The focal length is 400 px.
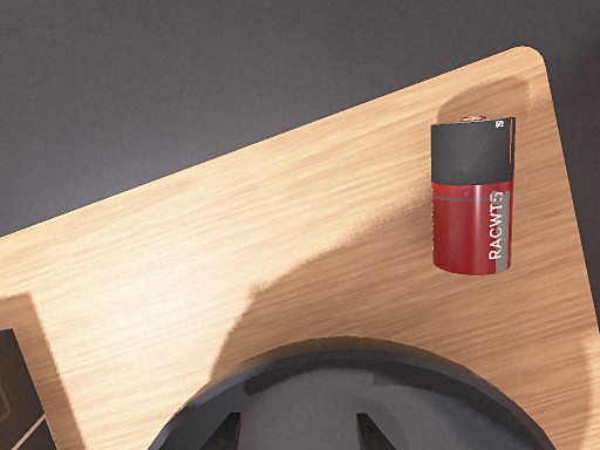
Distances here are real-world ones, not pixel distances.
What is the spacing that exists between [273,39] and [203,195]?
0.062m

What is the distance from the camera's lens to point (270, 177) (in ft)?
0.496

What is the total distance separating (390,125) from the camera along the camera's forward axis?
0.479ft

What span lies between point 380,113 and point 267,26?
0.050 metres

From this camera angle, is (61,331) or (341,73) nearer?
(341,73)

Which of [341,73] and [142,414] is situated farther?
[142,414]

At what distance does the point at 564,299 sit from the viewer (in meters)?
0.161

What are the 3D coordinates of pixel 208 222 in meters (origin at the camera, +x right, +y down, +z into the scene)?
(-0.036, -0.001, 0.156)

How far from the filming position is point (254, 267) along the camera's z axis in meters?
0.160

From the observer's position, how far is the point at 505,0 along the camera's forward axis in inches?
5.35

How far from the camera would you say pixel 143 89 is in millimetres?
145

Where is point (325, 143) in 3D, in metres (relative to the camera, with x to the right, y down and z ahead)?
(0.009, -0.030, 0.148)

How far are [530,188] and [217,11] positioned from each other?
0.430 feet

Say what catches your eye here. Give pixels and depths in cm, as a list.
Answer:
- battery [472,195]: 12.6 cm

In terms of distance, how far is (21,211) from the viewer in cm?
15.6

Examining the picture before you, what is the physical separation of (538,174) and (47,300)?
201mm

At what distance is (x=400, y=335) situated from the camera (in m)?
0.166

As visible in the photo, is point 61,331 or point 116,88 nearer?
point 116,88
